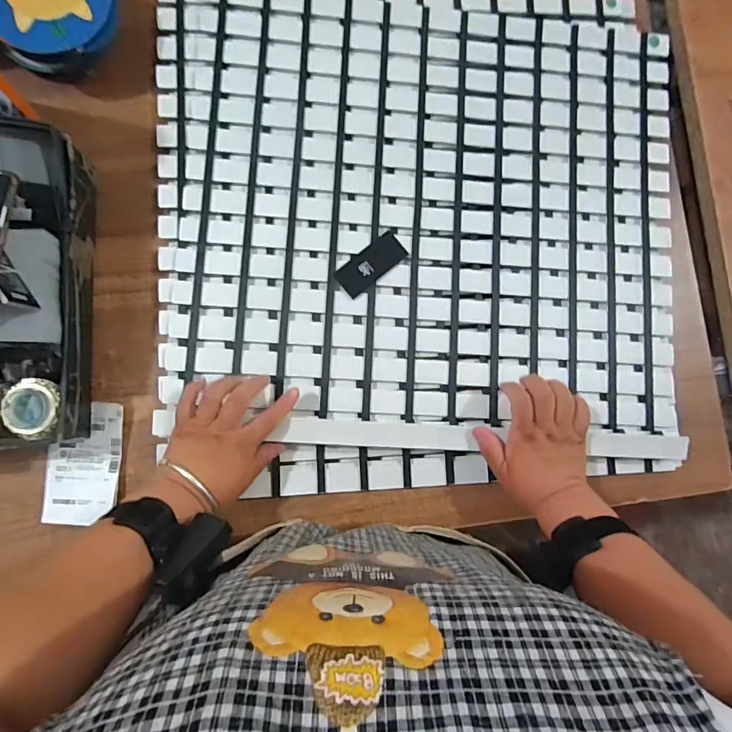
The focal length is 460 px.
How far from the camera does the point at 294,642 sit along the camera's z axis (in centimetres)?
19.1

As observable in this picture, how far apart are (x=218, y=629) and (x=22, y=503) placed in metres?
0.451

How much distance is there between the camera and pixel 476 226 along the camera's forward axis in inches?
22.17

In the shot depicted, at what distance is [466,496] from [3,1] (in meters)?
0.755

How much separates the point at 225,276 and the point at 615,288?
0.480 metres

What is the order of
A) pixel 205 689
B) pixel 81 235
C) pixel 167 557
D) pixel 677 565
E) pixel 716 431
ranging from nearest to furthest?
pixel 205 689, pixel 167 557, pixel 81 235, pixel 716 431, pixel 677 565

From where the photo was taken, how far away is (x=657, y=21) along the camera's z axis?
657 mm

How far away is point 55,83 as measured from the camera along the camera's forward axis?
1.819ft

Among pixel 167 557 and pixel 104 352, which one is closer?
pixel 167 557

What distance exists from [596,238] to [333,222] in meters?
0.339

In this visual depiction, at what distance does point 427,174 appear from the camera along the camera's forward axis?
57.3 cm

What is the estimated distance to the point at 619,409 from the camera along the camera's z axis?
57.3 centimetres

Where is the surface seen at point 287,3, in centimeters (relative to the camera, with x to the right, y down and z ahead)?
(-9.8, -45.4, 57.2)

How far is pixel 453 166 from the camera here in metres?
0.572

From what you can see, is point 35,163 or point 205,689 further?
point 35,163

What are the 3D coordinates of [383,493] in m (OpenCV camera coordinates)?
(0.022, 0.152, 0.545)

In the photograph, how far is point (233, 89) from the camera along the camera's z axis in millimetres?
560

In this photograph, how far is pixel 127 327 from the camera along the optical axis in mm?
541

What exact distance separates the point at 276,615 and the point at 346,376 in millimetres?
347

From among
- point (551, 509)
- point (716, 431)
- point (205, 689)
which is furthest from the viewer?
point (716, 431)

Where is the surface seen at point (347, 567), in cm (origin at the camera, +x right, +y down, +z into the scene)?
(-1.0, 11.3, 25.7)

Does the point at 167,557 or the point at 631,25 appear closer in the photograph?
the point at 167,557

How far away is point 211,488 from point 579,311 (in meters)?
0.486
